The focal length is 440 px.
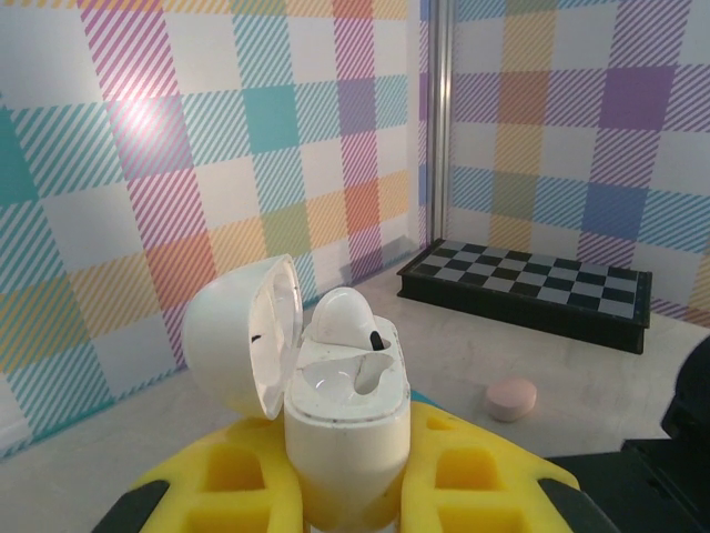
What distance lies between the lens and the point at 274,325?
0.082 m

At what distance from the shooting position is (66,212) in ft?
1.557

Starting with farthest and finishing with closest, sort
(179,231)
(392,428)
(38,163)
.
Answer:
(179,231)
(38,163)
(392,428)

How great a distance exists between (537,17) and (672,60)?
0.698 feet

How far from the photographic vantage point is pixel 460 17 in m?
0.792

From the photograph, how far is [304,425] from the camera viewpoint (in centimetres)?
6.1

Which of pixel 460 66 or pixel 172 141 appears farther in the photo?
pixel 460 66

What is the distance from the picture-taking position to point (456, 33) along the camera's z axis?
808 millimetres

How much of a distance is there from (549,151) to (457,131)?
190 mm

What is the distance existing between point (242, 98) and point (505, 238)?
0.569 meters

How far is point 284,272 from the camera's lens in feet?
0.304

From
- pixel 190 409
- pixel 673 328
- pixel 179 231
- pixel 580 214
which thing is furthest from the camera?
pixel 580 214

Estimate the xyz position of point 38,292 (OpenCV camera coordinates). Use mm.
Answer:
(-341, 27, 474)

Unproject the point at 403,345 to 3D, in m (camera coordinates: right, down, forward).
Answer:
(0.076, 0.109, 0.610)

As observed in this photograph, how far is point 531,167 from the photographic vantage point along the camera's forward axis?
0.792m

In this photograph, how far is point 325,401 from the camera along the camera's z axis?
0.210 feet

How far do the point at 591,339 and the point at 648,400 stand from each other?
0.379 feet

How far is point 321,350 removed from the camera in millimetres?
82

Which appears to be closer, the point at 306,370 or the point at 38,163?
the point at 306,370

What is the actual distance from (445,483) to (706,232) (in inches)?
30.35

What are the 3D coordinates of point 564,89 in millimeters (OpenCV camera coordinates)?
(355, -294, 712)

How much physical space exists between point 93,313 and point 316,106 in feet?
1.409
